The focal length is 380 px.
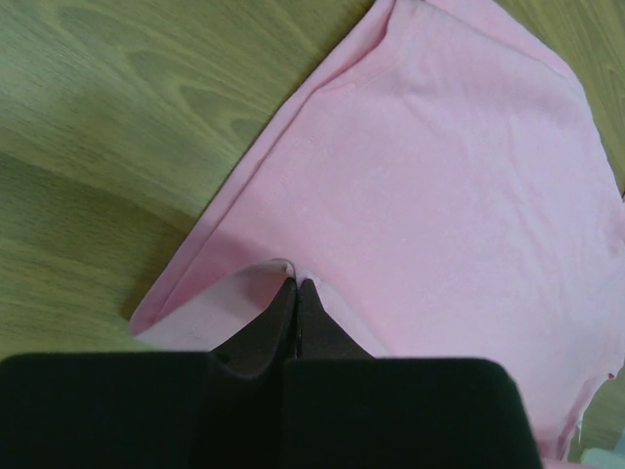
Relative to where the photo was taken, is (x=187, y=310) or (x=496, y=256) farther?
(x=496, y=256)

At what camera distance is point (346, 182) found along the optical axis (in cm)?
23.2

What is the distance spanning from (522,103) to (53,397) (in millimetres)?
343

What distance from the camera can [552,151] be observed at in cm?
33.9

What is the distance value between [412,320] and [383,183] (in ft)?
0.379

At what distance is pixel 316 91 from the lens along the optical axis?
20.7cm

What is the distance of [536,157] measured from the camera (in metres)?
0.328

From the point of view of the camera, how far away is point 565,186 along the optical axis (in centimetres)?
36.8

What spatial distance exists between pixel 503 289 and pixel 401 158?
0.614ft

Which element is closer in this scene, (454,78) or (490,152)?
(454,78)

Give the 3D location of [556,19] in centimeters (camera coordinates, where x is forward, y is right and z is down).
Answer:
(29.9, 19.1, -17.4)

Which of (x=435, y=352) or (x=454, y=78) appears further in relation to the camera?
(x=435, y=352)

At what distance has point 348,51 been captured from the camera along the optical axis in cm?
20.9

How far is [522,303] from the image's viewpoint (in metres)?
0.380

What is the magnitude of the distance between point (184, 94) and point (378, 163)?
0.400 ft

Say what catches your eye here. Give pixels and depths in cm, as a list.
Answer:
- pink shirt (439,195): 27.7 cm

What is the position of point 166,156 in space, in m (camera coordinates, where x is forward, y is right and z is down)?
(0.176, -0.069, -0.038)

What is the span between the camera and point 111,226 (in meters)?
0.171
